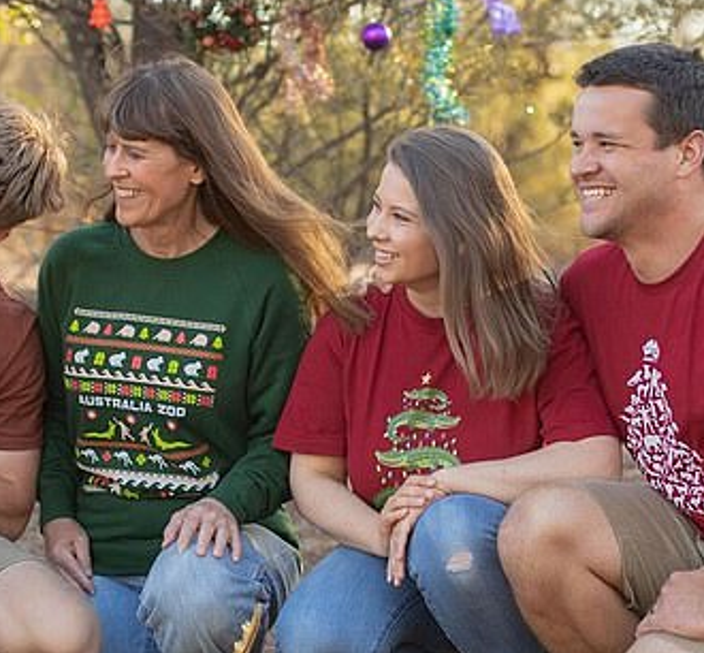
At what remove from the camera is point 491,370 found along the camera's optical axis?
3326 millimetres

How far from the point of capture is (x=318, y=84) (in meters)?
6.78

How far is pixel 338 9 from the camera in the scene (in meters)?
6.60

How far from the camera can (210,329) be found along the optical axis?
3633mm

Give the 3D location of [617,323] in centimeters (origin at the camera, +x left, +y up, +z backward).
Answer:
(-46, 1, -332)

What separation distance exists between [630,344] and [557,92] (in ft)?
28.8

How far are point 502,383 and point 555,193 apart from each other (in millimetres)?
6226

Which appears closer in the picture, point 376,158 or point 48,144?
point 48,144

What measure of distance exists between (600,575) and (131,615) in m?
0.92

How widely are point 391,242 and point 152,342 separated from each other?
1.78 ft

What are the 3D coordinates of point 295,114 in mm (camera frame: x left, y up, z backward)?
(212, 795, -7122)

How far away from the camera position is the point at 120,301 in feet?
12.0

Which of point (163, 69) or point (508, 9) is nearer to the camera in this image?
point (163, 69)

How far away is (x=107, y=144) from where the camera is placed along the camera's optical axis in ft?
11.9

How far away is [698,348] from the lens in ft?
10.3

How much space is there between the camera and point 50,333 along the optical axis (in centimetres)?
376

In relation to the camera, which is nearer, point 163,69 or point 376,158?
point 163,69

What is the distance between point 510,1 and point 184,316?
13.0ft

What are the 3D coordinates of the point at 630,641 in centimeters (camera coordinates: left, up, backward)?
(-46, -52, -320)

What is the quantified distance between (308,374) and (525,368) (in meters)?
0.43

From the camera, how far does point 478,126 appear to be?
8090 millimetres
